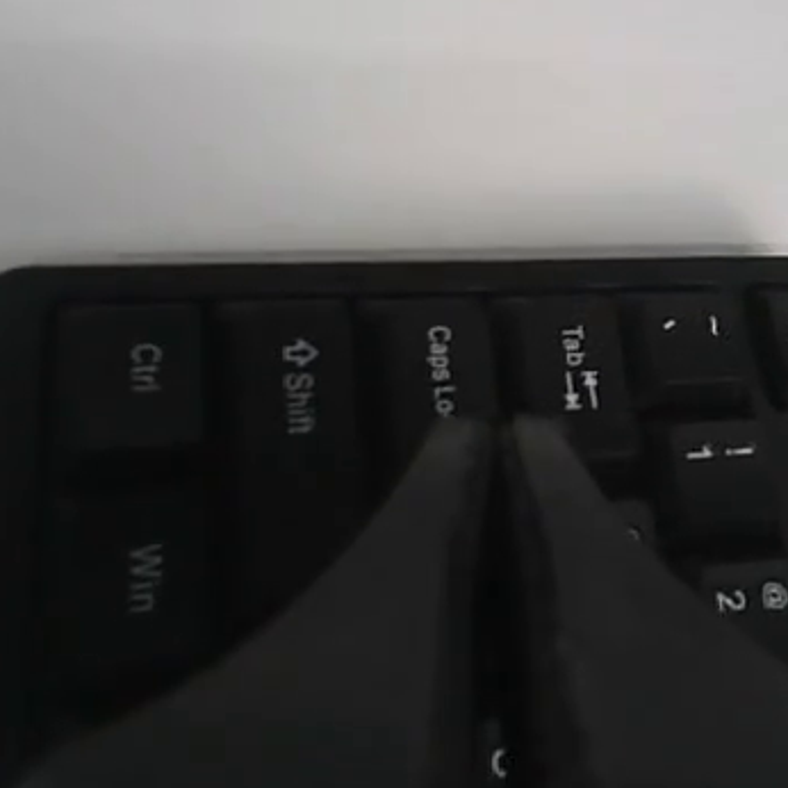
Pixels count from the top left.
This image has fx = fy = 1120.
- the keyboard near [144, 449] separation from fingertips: 44 mm.
